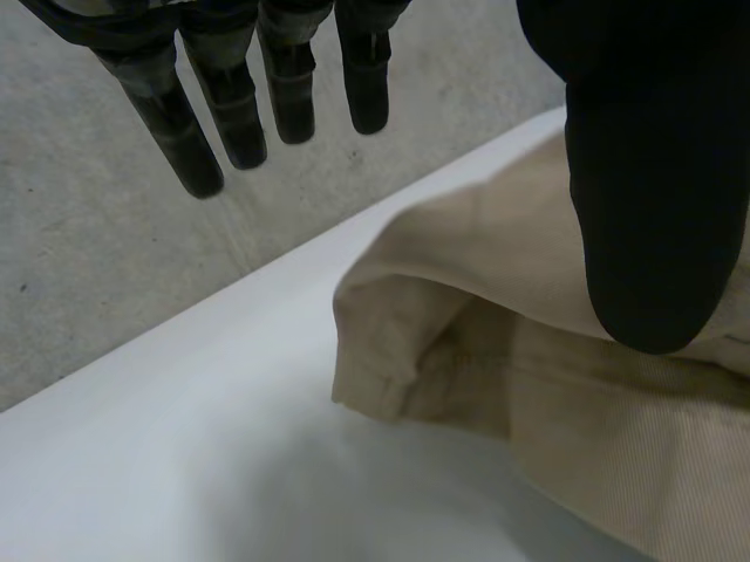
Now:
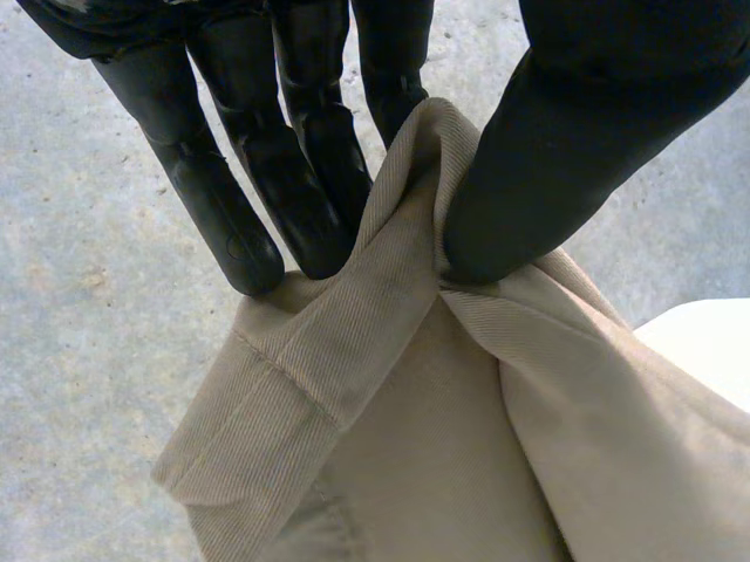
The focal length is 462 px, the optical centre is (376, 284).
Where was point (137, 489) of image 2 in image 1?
out of view
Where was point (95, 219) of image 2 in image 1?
out of view
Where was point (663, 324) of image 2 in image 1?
[527, 127]
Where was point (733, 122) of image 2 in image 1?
out of view
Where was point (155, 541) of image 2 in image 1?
out of view
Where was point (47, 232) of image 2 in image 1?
out of view
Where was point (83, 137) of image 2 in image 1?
out of view
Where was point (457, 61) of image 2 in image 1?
out of view
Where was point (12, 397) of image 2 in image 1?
out of view
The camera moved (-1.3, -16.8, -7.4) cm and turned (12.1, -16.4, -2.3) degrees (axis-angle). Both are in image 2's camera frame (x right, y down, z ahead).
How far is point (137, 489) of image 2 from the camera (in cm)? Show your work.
Same point in image 1: out of view, so can't triangulate
Depth ≈ 56.8 cm
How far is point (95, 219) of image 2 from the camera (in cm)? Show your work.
Same point in image 1: out of view, so can't triangulate
Depth ≈ 57.2 cm
